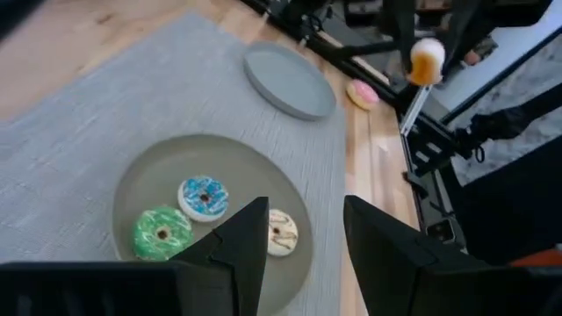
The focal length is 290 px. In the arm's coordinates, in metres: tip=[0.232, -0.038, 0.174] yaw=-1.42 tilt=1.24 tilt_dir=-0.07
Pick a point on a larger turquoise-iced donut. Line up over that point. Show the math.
Larger turquoise-iced donut: at (162, 233)
Where the gripper would land: below the picture
Gap right in the picture ≈ -0.031 m
Gap up in the picture ≈ 0.063 m
Picture right, in the arm's axes = (cos(yaw), sin(yaw)) = (cos(-1.42), sin(-1.42)) = (0.150, -0.989)
Picture up, in the arm's axes = (-sin(yaw), cos(yaw)) = (0.989, 0.150)
Move = gap right · picture right + gap up · picture up = -0.031 · (0.150, -0.989) + 0.063 · (0.989, 0.150) = (0.058, 0.040) m
Target = tip + move = (0.232, -0.038) + (0.058, 0.040) = (0.290, 0.002) m
Distance to move = √(0.058² + 0.040²) = 0.070 m
Lined up before the move (within 0.02 m)? 0.070 ≥ 0.02, so no
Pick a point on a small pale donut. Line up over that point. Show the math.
Small pale donut: at (284, 232)
Where the gripper would land: below the picture
Gap right in the picture ≈ 0.083 m
Gap up in the picture ≈ 0.103 m
Picture right, in the arm's axes = (cos(yaw), sin(yaw)) = (cos(-1.42), sin(-1.42)) = (0.150, -0.989)
Picture up, in the arm's axes = (-sin(yaw), cos(yaw)) = (0.989, 0.150)
Move = gap right · picture right + gap up · picture up = 0.083 · (0.150, -0.989) + 0.103 · (0.989, 0.150) = (0.114, -0.067) m
Target = tip + move = (0.232, -0.038) + (0.114, -0.067) = (0.346, -0.105) m
Distance to move = √(0.114² + (-0.067)²) = 0.132 m
Lined up before the move (within 0.02 m)? 0.132 ≥ 0.02, so no
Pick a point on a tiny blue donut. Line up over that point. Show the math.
Tiny blue donut: at (202, 192)
Where the gripper would land: below the picture
Gap right in the picture ≈ -0.010 m
Gap up in the picture ≈ 0.116 m
Picture right, in the arm's axes = (cos(yaw), sin(yaw)) = (cos(-1.42), sin(-1.42)) = (0.150, -0.989)
Picture up, in the arm's axes = (-sin(yaw), cos(yaw)) = (0.989, 0.150)
Move = gap right · picture right + gap up · picture up = -0.010 · (0.150, -0.989) + 0.116 · (0.989, 0.150) = (0.113, 0.027) m
Target = tip + move = (0.232, -0.038) + (0.113, 0.027) = (0.345, -0.011) m
Distance to move = √(0.113² + 0.027²) = 0.116 m
Lined up before the move (within 0.02 m)? 0.116 ≥ 0.02, so no
